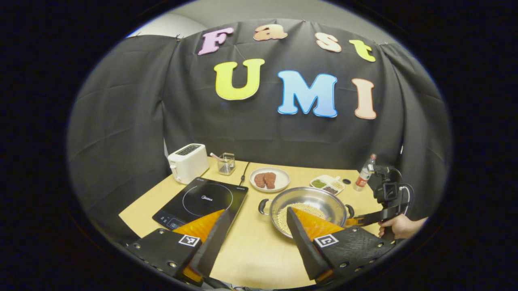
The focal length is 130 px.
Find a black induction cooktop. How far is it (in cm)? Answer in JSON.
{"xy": [207, 196], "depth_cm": 49.0}
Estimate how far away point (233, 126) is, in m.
0.874
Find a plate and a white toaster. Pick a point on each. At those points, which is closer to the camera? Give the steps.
Plate: pixel (281, 175), depth ≈ 74.5 cm
White toaster: pixel (187, 159), depth ≈ 59.9 cm
Compare the depths: 59.9 < 74.5
Closer: white toaster
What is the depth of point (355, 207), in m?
0.432
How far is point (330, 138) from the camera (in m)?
0.772
